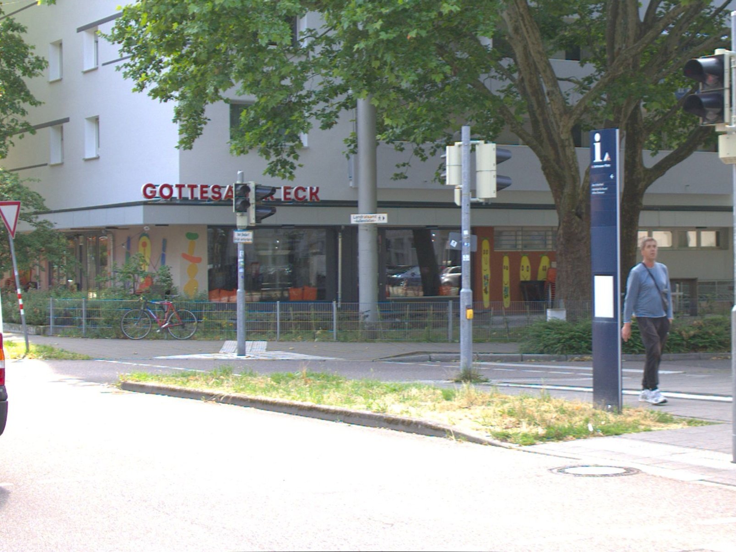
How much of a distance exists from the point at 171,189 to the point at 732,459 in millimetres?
29840

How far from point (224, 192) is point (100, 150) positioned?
297 inches

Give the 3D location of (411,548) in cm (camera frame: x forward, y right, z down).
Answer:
(916, 26, 157)

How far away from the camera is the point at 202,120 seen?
38.2 m

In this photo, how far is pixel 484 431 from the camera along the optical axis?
1464cm

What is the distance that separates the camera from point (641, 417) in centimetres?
1562

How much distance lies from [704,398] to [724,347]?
11.9 metres

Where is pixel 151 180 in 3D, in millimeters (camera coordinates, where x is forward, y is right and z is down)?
(46389, -6377, -2790)

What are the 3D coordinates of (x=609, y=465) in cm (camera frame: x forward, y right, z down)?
(1276, 195, 152)

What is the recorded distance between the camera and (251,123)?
3723 centimetres

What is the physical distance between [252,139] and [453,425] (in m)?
22.1

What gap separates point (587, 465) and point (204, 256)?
3176 cm

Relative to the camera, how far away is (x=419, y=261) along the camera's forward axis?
173 feet

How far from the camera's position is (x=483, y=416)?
1573cm

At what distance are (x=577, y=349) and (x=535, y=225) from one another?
21.5 m

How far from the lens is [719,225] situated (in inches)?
2122

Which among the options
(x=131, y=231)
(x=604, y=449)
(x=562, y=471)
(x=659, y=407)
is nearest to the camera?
(x=562, y=471)

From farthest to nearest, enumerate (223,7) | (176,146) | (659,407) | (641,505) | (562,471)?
(176,146) → (223,7) → (659,407) → (562,471) → (641,505)

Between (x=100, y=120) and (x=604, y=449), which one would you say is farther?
(x=100, y=120)

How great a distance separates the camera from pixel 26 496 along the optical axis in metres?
11.2

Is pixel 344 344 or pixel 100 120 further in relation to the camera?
pixel 100 120

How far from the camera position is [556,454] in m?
13.5

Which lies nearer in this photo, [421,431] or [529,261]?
[421,431]
